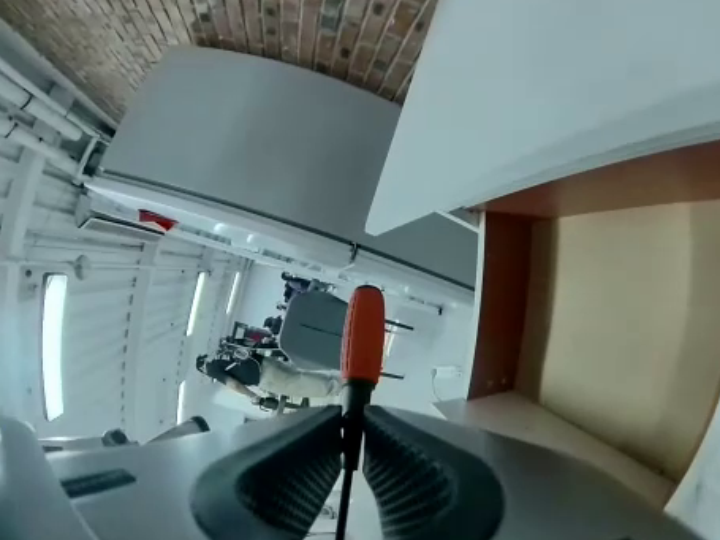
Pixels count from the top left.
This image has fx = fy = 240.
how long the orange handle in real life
4.9 centimeters
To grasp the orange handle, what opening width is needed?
2.2 centimeters
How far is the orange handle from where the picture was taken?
12.3 centimeters
